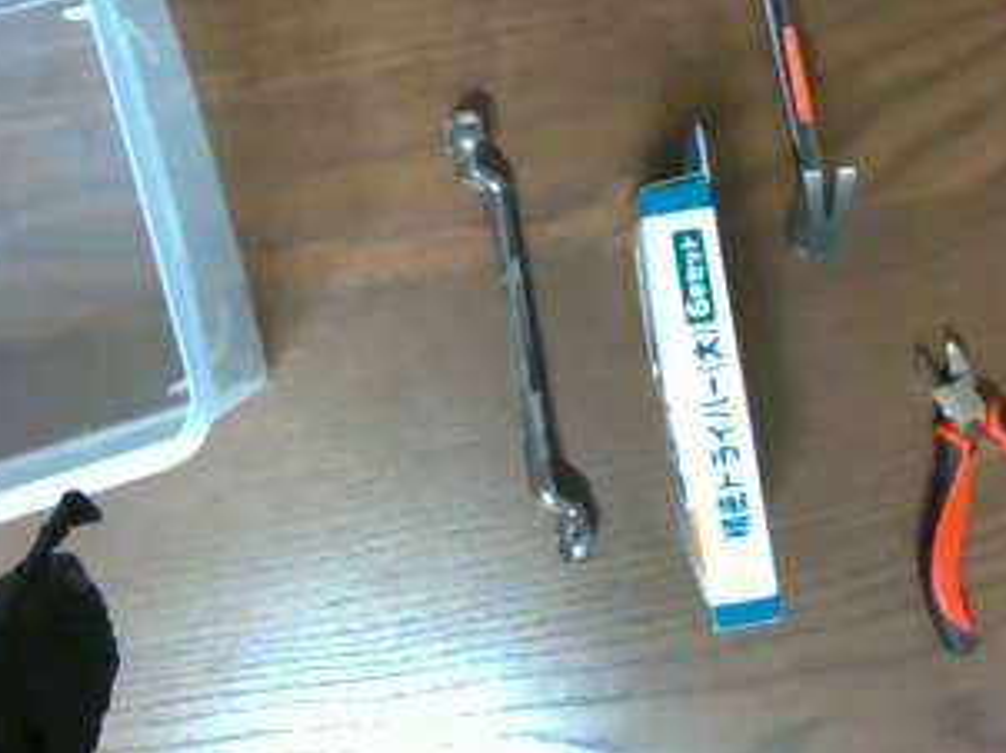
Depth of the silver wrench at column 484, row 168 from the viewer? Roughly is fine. 39 cm
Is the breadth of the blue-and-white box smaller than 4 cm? Yep
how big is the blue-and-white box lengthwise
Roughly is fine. 13 cm
